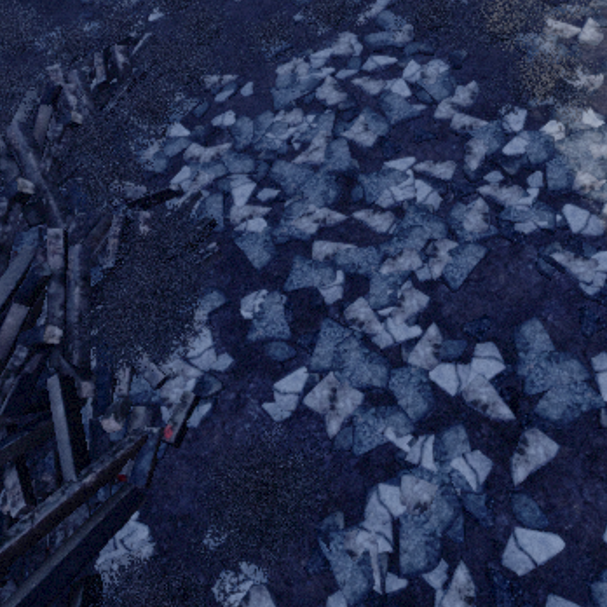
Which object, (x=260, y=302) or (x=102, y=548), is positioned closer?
(x=102, y=548)

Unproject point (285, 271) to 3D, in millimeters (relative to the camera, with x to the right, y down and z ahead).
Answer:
(-180, -382, 6412)

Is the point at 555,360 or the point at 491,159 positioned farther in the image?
the point at 491,159

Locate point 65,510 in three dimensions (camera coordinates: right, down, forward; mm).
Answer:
(-2078, 1819, 5325)

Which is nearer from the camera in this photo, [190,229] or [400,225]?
[400,225]

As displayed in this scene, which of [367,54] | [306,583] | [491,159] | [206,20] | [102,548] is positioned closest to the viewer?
[306,583]

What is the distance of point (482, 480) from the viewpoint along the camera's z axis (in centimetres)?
477

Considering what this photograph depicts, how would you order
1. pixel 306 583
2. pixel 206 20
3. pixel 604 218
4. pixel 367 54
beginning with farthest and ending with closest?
1. pixel 206 20
2. pixel 367 54
3. pixel 604 218
4. pixel 306 583

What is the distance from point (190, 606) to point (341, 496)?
145cm

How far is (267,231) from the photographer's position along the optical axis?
21.8 feet

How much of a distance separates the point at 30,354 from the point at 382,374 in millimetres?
3572

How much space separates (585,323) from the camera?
5.21 meters

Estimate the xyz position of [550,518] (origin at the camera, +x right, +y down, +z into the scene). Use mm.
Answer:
(2067, 1784, 4551)

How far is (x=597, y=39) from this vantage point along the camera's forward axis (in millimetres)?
6940

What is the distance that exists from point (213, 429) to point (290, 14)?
6725 mm

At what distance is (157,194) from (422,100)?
3652mm

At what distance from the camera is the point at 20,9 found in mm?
9861

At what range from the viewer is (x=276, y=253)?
6.47 m

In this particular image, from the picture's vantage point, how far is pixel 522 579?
4406 millimetres

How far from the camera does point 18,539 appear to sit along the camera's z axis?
16.7 feet

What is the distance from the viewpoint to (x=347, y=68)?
781 cm

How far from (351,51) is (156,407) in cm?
557

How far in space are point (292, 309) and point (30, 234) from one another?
3770mm
